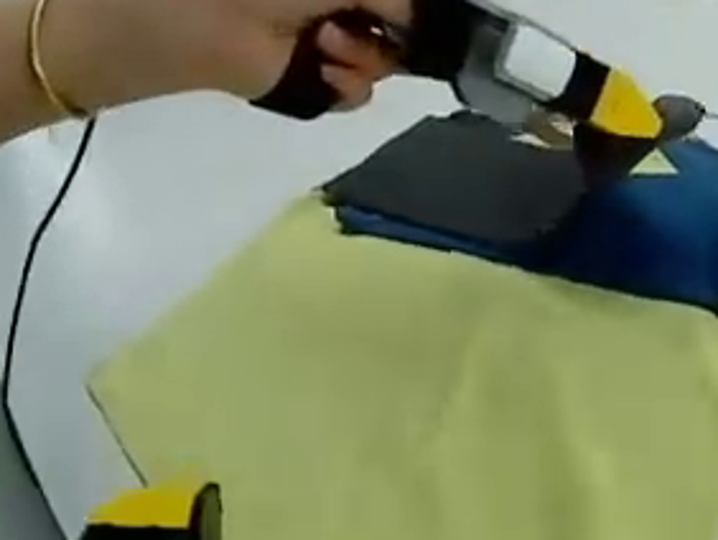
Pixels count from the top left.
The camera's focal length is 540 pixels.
I'd like to know the distance between point (182, 31) and the folded garment seen at (670, 230). Give it in centimeters. Number only.
28.0
Tell me the distance between the camera and point (609, 225). Give it in centimeters. Number only.
30.2
depth from camera for the yellow cloth seen at (467, 459)
Give it in centimeters. Number only.
21.7
